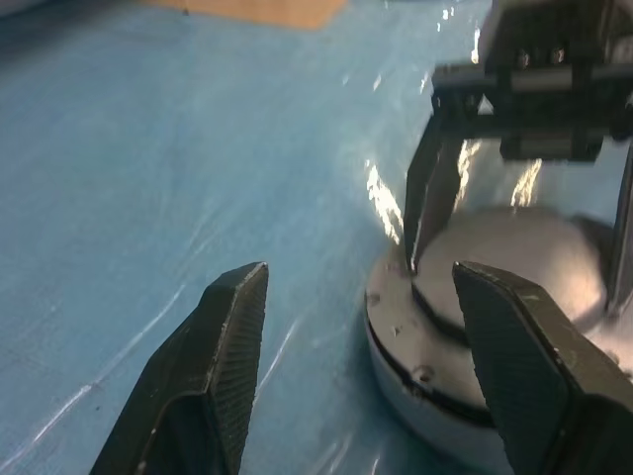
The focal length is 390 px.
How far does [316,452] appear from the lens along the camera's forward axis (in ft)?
0.459

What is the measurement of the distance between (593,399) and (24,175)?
311mm

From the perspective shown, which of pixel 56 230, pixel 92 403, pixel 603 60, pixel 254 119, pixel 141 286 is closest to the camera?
pixel 603 60

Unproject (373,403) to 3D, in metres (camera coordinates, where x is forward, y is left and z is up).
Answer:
(0.151, -0.022, -0.063)

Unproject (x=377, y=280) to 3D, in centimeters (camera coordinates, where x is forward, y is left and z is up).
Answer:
(15.0, -2.3, -1.6)

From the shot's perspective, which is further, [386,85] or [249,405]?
[386,85]

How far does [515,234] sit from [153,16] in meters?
0.472

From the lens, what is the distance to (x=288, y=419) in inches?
5.82

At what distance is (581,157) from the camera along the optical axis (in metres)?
0.153

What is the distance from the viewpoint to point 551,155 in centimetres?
15.9

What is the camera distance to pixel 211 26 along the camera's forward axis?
1.356 ft

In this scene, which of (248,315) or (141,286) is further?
(141,286)

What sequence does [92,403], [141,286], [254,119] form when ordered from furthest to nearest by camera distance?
[254,119], [141,286], [92,403]

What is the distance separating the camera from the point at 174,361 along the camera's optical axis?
0.066m

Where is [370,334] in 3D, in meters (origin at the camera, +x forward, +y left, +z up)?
(0.142, -0.019, -0.035)

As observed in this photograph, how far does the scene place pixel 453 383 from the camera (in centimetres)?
11.3

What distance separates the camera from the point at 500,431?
0.079 metres

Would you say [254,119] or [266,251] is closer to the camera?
[266,251]

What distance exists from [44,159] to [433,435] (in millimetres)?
288

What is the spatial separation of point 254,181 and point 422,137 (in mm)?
111

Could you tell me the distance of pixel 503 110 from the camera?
6.19 inches

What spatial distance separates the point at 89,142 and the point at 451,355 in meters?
0.277

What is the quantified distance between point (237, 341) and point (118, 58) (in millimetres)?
391
